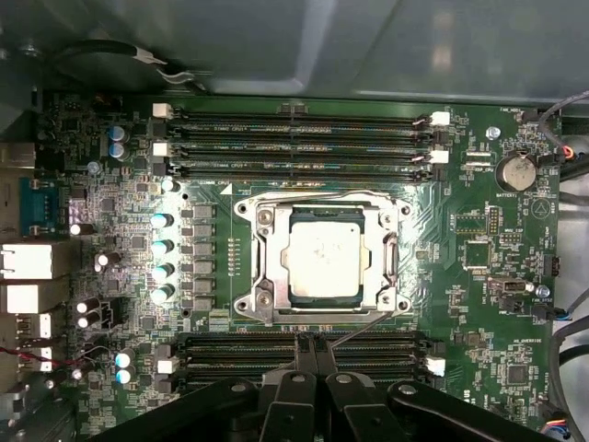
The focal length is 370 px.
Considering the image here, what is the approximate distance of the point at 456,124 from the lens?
0.217m

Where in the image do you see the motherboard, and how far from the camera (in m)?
[479,276], 0.221 m

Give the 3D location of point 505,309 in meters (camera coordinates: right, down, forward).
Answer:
(0.131, 0.050, 0.223)

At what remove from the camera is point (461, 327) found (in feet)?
0.729

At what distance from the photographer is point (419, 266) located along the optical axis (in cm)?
21.9

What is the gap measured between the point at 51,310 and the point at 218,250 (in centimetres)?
9.4

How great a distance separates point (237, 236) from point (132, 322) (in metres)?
0.079

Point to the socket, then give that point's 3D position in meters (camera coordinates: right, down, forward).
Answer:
[322, 256], at (0.017, 0.016, 0.207)

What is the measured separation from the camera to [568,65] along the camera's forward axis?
0.165 meters

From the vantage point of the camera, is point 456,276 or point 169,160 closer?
point 169,160

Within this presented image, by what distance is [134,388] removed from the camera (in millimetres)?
211

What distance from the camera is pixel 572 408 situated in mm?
243

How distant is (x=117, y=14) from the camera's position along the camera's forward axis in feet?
0.438

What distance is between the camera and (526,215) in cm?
22.2

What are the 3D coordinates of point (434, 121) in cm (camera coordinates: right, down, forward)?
(7.8, -5.8, 19.8)

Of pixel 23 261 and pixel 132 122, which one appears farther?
pixel 132 122

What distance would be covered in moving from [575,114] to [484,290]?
0.424 ft

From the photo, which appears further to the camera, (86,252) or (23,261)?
(86,252)

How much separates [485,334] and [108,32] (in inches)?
10.02
